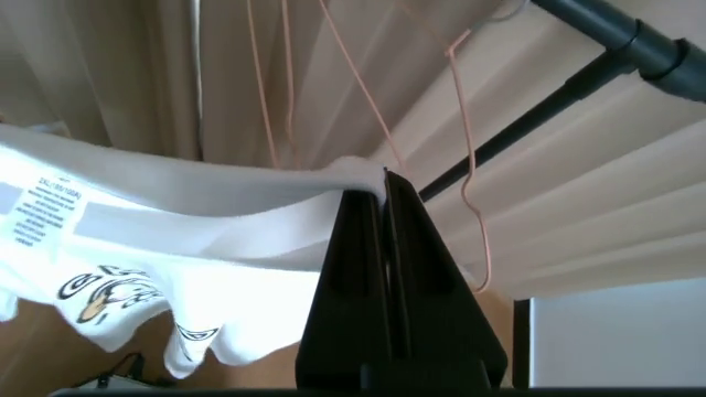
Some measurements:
Q1. Guess how far the point at (432, 117) is from the lens. Report lengths in inches.
A1. 27.2

Q2. For the point at (28, 27) and the point at (477, 240), whose distance to the camera is larger?
A2. point at (477, 240)

Q3. The point at (555, 58) nearer to the lens than the point at (510, 189)? Write 1 for yes and 0 for no.
A3. 1

Q4. Depth reading at the point at (377, 150)? Report lengths in inches.
A4. 30.2

Q5. how far between the point at (432, 117) and the point at (555, 58)
Report lengths in inches.
A5. 9.0

Q6. How long would a straight line from the point at (28, 27) to the point at (377, 150) be? Report lengths in inches.
A6. 29.0

Q7. Report the depth value at the point at (519, 315). Report lengths in inches.
A7. 58.7

Q8. Give me the direct distance from the point at (519, 315) to the point at (510, 189). Report lengths in inches.
A8. 35.8

